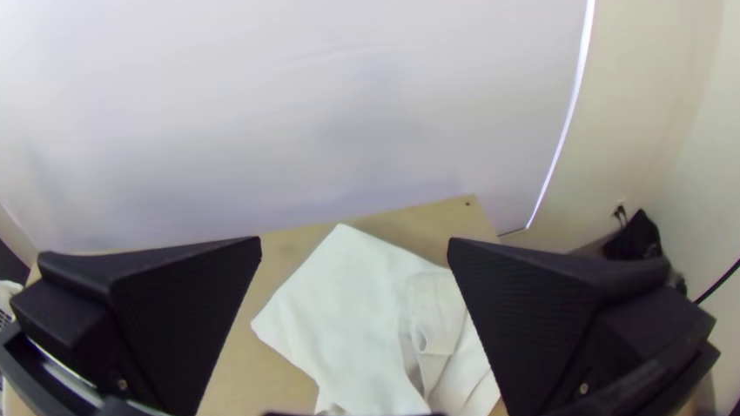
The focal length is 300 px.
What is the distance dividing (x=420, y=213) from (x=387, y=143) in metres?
0.145

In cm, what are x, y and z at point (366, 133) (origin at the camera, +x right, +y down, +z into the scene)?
(-0.6, -12.8, 50.7)

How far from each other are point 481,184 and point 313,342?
1.667ft

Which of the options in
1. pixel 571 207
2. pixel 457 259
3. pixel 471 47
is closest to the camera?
pixel 457 259

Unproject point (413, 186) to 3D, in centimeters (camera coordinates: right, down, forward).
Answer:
(9.2, -4.4, 62.3)

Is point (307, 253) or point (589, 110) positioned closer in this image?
point (307, 253)

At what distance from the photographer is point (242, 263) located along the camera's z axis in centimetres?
9.0

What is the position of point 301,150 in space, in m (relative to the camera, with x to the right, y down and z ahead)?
(-0.121, -0.100, 0.512)

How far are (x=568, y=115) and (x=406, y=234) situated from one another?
47.1 cm

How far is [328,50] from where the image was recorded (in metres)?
0.386

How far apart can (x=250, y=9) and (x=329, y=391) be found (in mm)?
485

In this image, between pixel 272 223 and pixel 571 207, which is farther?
pixel 571 207

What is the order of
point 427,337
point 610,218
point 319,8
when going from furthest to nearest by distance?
point 610,218 > point 319,8 > point 427,337

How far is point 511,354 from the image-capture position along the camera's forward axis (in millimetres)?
69

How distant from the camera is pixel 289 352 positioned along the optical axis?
325 mm

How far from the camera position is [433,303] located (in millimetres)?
313

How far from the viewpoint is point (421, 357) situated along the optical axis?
0.269 m

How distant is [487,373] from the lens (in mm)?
296

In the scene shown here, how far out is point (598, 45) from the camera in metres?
0.413

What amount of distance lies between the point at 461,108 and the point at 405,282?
32.6 cm

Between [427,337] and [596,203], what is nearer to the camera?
[427,337]

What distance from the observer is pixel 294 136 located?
19.19 inches

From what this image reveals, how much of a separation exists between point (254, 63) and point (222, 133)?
0.144m
